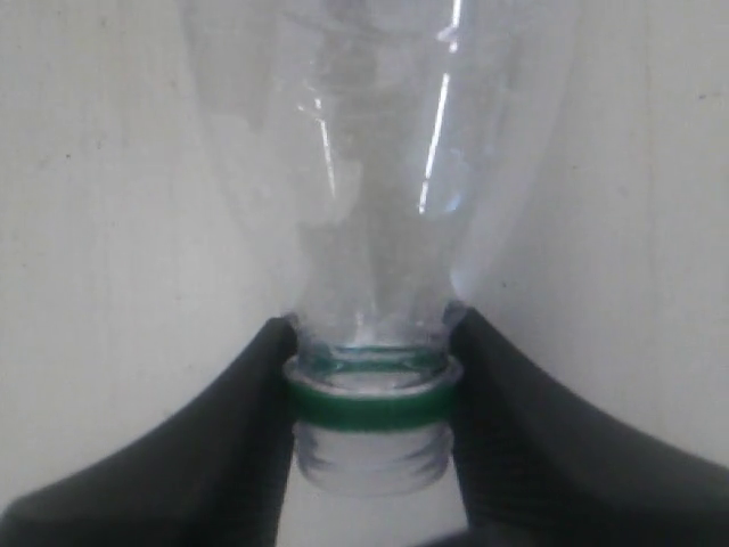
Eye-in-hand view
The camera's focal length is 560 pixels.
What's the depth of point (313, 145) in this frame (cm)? Point (313, 145) sits about 13.9 cm away.
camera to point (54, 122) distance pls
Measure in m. It's 0.179 m away.
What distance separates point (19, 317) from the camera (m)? 0.187 m from the camera.
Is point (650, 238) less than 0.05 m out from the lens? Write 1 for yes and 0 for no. 0
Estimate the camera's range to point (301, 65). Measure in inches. It's 5.5 in away.
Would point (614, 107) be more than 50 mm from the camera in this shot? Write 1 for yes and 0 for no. 1
